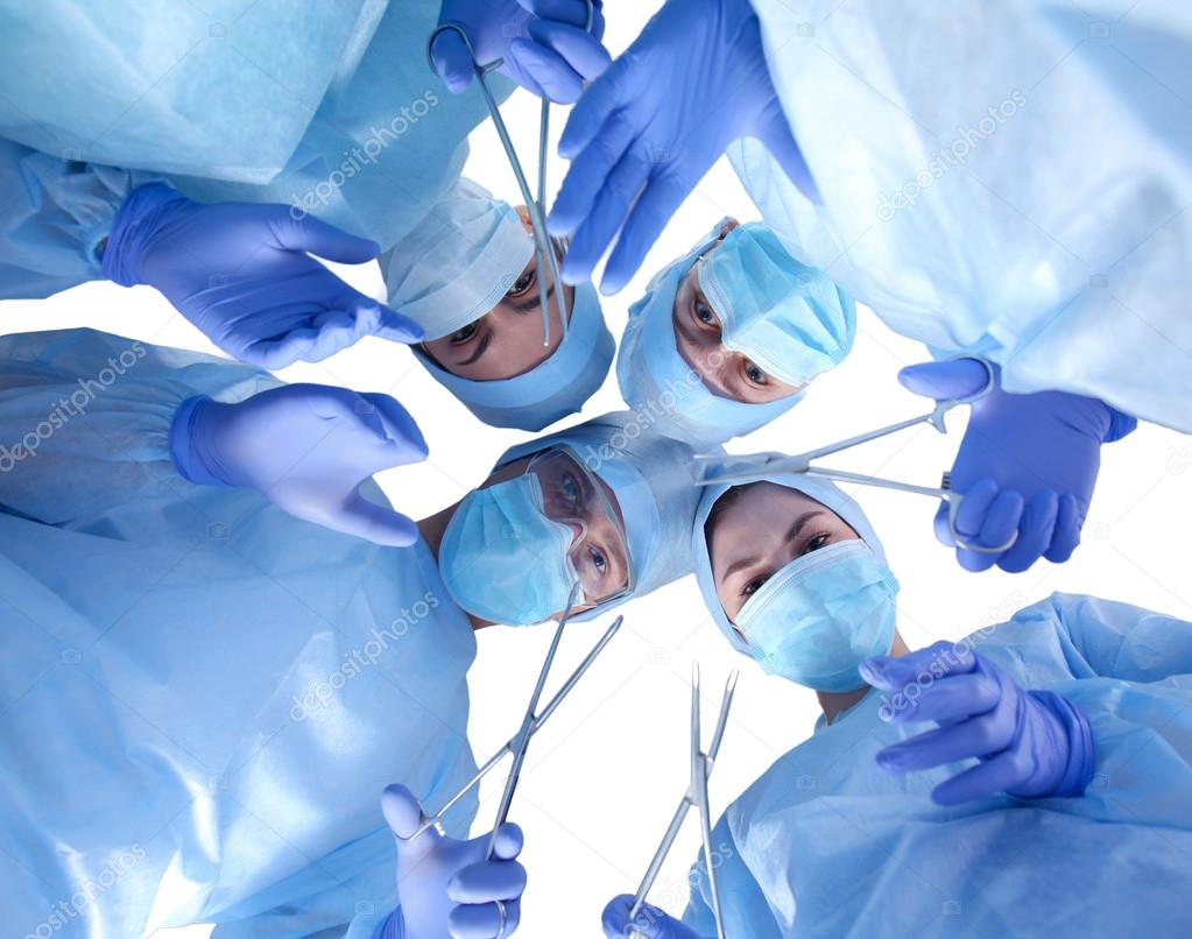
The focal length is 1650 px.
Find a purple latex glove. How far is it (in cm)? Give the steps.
Location: (981, 726)
Edges: (860, 669), (1091, 774)
Size in the image = √((1091 - 860)² + (774 - 669)²) = 254 px
Physical size ≈ 15.5 cm
Depth = focal length · physical size / size in the image = 1650 · 15.5 / 254 = 100.7 cm
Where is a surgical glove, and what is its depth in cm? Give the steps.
Location: (249, 276)
Edges: (113, 224), (418, 338)
Size in the image = √((418 - 113)² + (338 - 224)²) = 326 px
Physical size ≈ 21.6 cm
Depth = focal length · physical size / size in the image = 1650 · 21.6 / 326 = 109.3 cm
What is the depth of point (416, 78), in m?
1.120
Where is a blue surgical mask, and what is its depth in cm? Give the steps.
Location: (776, 306)
Edges: (717, 248), (837, 365)
Size in the image = √((837 - 717)² + (365 - 248)²) = 168 px
Physical size ≈ 12.7 cm
Depth = focal length · physical size / size in the image = 1650 · 12.7 / 168 = 124.7 cm
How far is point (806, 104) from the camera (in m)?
0.896
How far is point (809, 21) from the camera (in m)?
0.877
